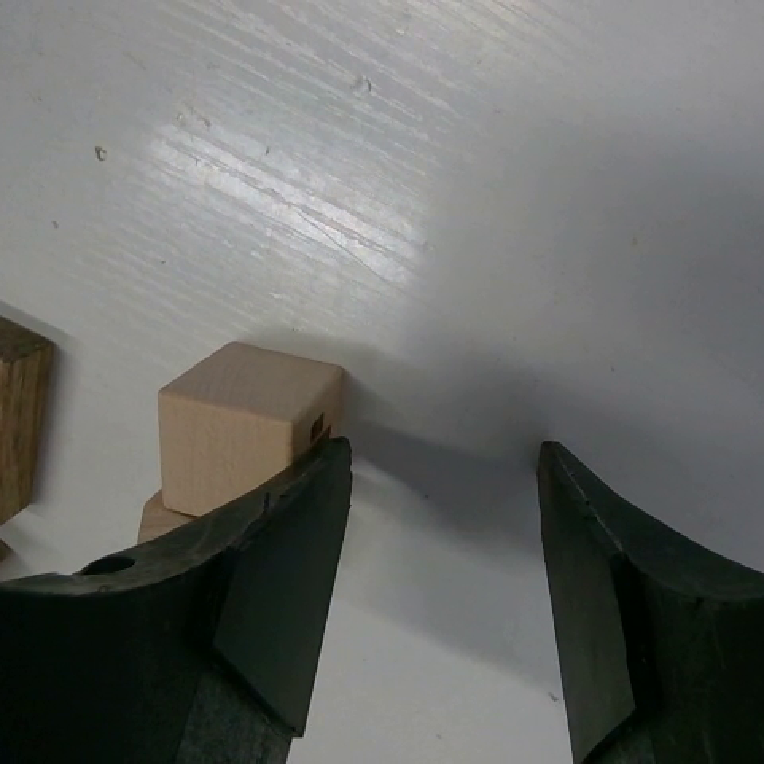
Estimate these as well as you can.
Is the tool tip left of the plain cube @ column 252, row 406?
no
